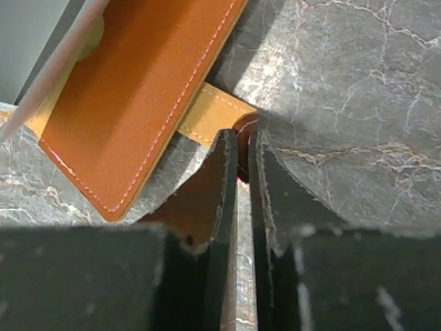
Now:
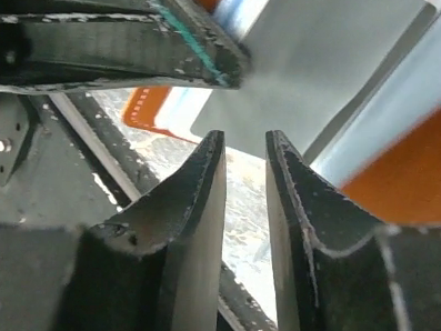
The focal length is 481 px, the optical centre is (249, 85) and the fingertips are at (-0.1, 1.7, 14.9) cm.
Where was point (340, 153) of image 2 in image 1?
[47, 69]
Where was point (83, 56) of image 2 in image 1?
out of view
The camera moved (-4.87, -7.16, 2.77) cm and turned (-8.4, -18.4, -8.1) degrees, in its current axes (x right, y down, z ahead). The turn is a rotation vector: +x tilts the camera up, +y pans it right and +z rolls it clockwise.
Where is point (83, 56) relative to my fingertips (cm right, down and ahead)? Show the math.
In image 1: out of view, so can't triangulate
Depth by eye ≈ 15.4 cm
Right of the camera = (x − centre x) × depth / focal length = (83 − 249) × 15.4 / 481 = -5.3 cm
Down from the camera = (y − centre y) × depth / focal length = (56 − 85) × 15.4 / 481 = -0.9 cm
From the fingertips = (right, down, depth) − fingertips = (-5.3, -0.9, 15.4) − (-0.1, 1.7, 14.9) = (-5.2, -2.6, 0.5) cm
Would the fingertips close on that exact spot? no
